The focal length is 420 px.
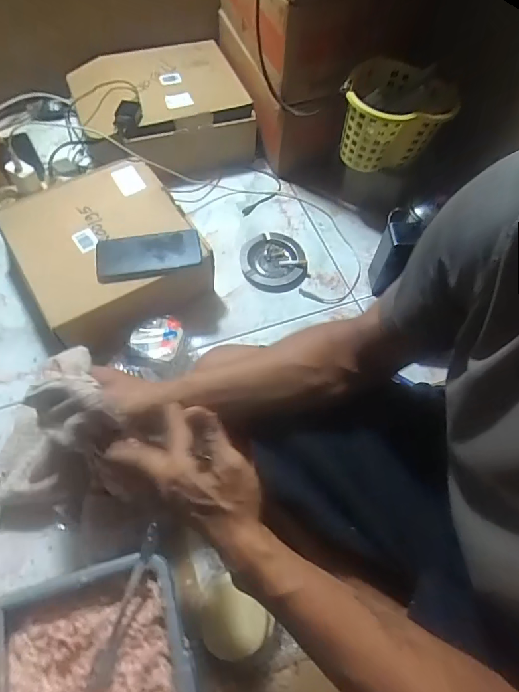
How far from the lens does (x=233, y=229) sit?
2.687ft

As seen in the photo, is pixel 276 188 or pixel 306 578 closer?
pixel 306 578

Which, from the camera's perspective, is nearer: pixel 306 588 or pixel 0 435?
pixel 306 588

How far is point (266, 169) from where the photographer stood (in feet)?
2.993

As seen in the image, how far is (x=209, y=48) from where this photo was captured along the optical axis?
86.0 centimetres

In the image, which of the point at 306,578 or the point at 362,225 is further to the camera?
the point at 362,225

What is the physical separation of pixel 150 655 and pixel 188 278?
471mm

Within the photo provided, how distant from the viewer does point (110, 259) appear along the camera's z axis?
63.5 centimetres

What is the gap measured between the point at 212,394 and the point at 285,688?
35.4cm

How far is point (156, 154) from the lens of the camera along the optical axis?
0.807 m

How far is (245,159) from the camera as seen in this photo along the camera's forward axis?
0.895m

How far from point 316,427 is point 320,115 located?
571mm

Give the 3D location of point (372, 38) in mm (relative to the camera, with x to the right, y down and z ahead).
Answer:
(187, -508, 701)

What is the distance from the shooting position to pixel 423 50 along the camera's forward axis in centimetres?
73.0

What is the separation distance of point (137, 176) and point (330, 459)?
0.561 metres

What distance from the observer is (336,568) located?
19.14 inches

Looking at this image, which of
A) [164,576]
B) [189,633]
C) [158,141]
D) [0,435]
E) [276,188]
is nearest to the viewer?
[164,576]

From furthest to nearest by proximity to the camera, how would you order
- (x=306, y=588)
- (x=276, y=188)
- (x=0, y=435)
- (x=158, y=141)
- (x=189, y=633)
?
(x=276, y=188)
(x=158, y=141)
(x=0, y=435)
(x=189, y=633)
(x=306, y=588)

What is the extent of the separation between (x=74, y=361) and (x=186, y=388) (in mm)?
146

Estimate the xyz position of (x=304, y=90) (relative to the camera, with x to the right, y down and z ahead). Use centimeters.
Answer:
(8.0, -45.4, 75.6)

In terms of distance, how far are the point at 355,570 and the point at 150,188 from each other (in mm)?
646

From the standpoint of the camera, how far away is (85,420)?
0.435 m

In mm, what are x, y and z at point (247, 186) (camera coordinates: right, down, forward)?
(-26, -331, 884)
